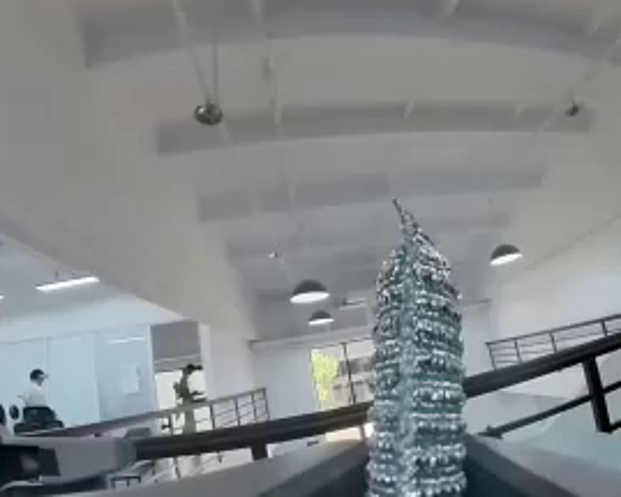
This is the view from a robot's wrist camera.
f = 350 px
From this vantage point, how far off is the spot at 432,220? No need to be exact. 5.9 metres
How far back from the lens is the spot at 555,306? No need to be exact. 5.3 metres
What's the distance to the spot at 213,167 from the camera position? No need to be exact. 4.4 metres
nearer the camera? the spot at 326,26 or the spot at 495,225 the spot at 326,26
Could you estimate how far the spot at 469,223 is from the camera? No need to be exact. 6.0 metres
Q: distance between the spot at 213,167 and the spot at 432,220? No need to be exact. 3.7 metres
